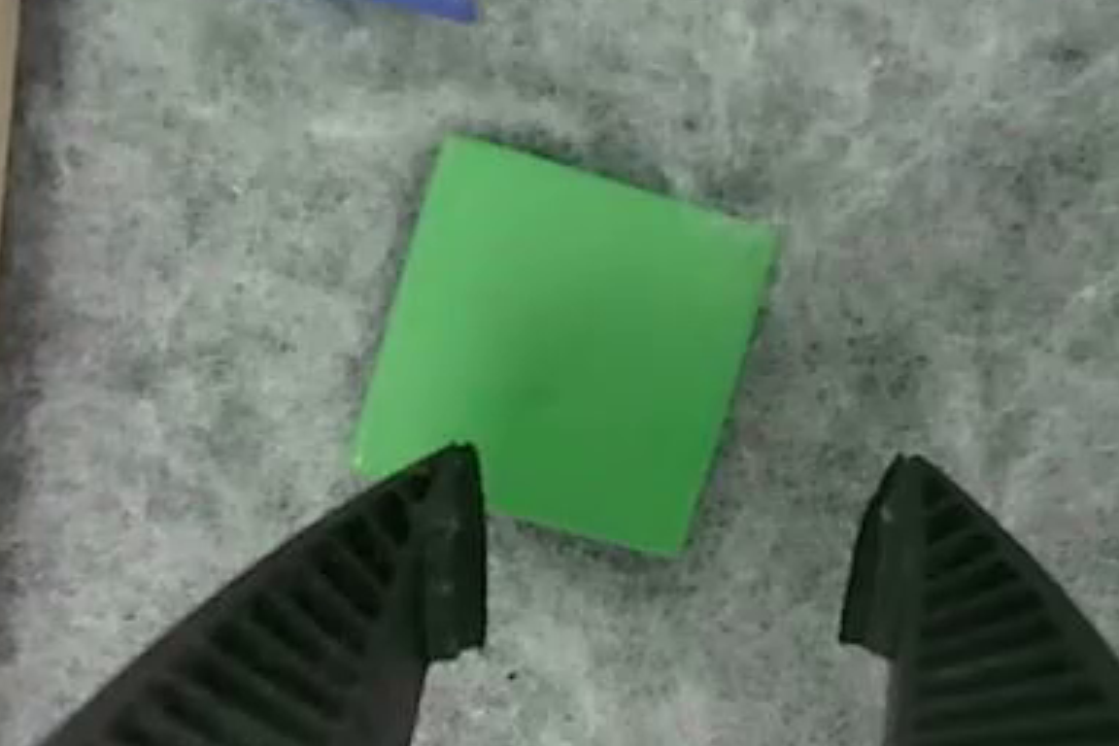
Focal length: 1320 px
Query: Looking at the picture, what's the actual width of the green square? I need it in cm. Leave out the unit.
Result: 3.7
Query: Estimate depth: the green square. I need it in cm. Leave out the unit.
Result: 13.9
